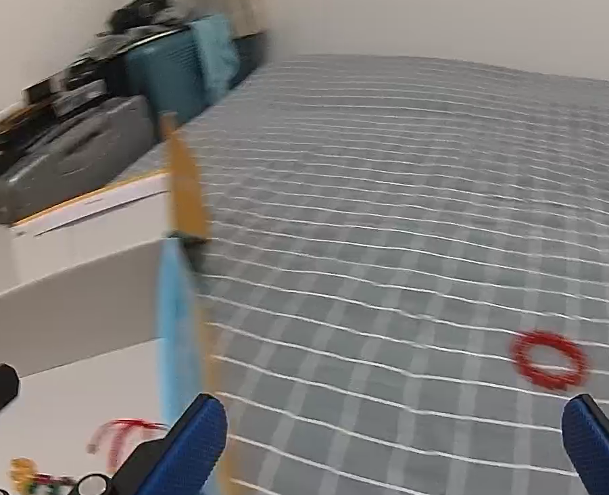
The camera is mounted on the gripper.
**distance camera the point at (460, 183)
A rough figure will do. Answer in a sentence.**
The point at (460, 183) sits about 25 inches away.

**How far is the point at (512, 227) located from the point at (460, 183)? A rough figure will do. Tell me briefly.**
5 inches or so.

**Say the depth of the point at (488, 471). A rough figure will do. Tell me briefly.**
10 inches, roughly.

**Estimate the camera's range to the point at (225, 230). A rough figure will do. Answer in a sentence.**
The camera is 24 inches from the point at (225, 230).

